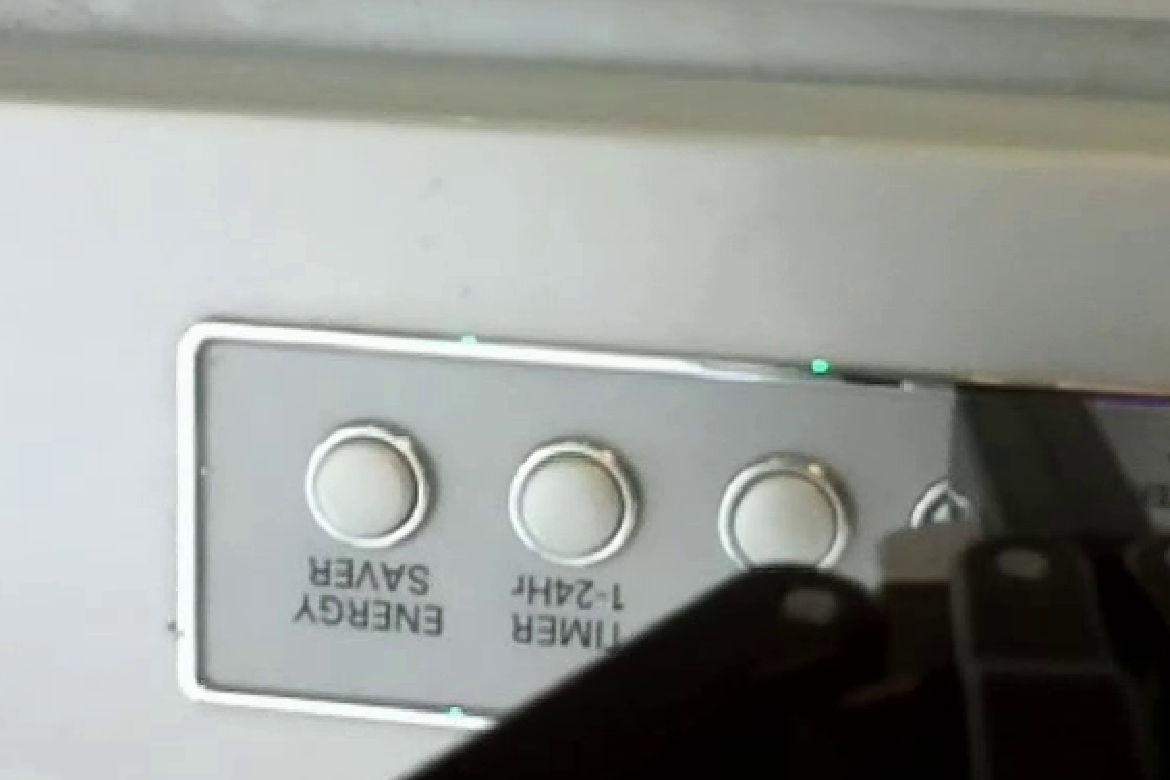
To get the white button seen at (569, 492) sliding toward the small button seen at (781, 503), which side of it do I hit, right or left, camera view?
1. left
2. right
1
In a mirror-image copy of the picture, is the small button seen at (781, 503) farther left than the white button seen at (569, 492)?
1. yes
2. no
1
